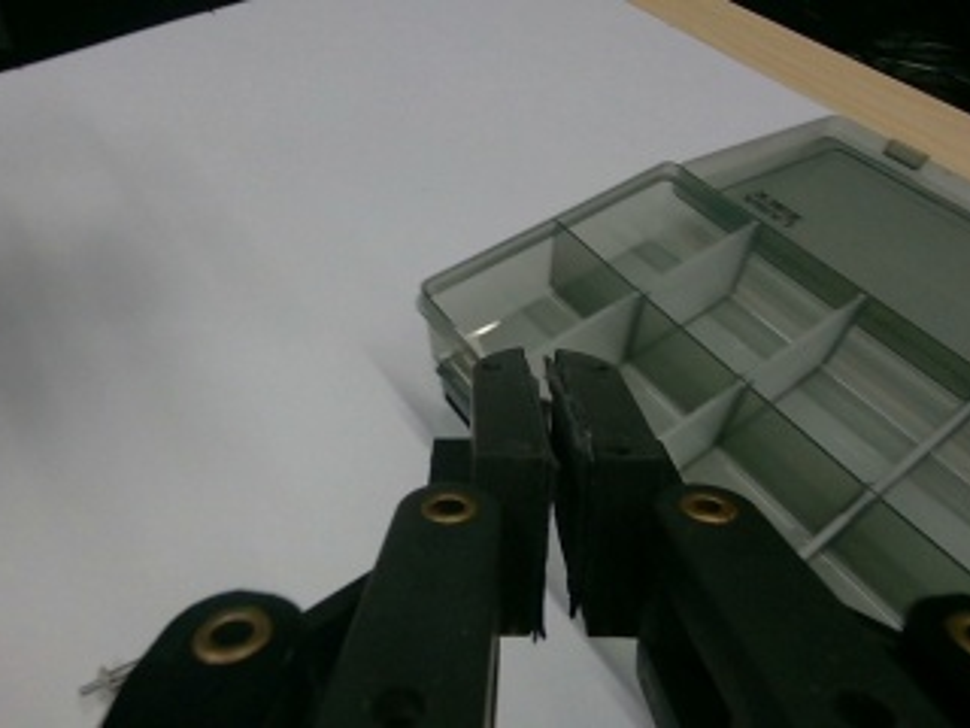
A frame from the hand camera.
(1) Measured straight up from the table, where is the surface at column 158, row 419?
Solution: about 0.0cm
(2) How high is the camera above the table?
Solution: about 21.5cm
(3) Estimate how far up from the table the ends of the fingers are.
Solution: about 12.0cm
